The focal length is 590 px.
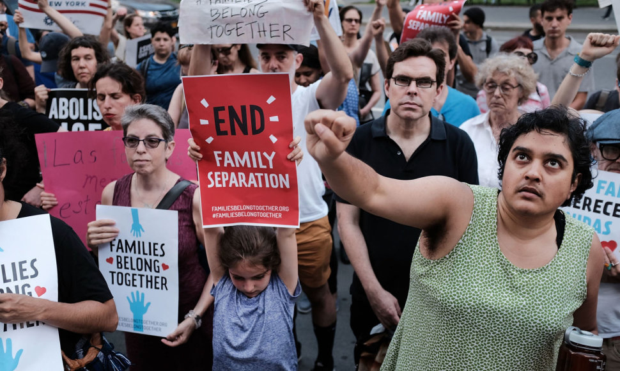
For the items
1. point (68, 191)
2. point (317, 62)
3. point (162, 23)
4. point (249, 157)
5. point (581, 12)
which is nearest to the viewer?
point (249, 157)

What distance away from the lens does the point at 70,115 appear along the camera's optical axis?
164 inches

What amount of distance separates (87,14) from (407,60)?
11.8 ft

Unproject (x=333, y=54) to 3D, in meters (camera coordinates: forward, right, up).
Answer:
(3.04, 0.12, 0.68)

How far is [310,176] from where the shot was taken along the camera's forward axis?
141 inches

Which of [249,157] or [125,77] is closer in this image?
[249,157]

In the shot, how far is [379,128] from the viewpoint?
9.98 ft

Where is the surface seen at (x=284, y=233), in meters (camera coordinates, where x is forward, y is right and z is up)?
(2.80, -0.12, -0.23)

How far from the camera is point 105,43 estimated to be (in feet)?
19.9

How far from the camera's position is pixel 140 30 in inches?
309

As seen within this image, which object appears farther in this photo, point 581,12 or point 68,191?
point 581,12

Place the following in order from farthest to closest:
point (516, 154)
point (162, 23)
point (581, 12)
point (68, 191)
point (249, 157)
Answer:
point (581, 12) > point (162, 23) > point (68, 191) > point (249, 157) > point (516, 154)

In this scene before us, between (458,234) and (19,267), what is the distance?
156 centimetres

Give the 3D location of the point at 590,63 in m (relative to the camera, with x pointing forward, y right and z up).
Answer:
(3.29, 1.57, 0.69)

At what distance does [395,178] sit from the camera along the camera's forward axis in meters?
2.93

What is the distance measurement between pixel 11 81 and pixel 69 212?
8.24 feet

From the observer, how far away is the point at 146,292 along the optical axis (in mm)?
2953

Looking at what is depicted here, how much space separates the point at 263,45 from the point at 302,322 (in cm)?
216

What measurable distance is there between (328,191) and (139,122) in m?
2.05

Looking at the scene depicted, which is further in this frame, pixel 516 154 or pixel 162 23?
pixel 162 23

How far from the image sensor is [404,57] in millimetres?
3062

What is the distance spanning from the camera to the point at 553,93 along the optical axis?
18.3 feet

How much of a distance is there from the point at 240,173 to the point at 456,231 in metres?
1.22
